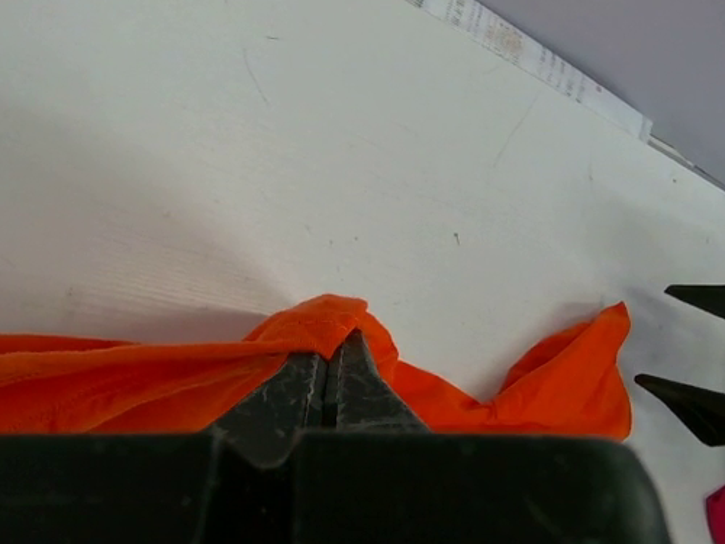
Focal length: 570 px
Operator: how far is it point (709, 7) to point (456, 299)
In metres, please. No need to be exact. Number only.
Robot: 0.31
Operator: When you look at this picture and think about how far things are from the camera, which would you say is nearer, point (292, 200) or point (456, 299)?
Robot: point (292, 200)
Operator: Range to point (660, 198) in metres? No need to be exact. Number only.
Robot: 0.58
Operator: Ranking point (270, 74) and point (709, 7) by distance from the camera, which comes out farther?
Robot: point (709, 7)
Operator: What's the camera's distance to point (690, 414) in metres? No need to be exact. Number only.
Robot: 0.46
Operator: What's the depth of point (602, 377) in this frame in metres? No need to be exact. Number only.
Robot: 0.46
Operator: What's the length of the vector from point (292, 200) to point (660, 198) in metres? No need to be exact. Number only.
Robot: 0.41
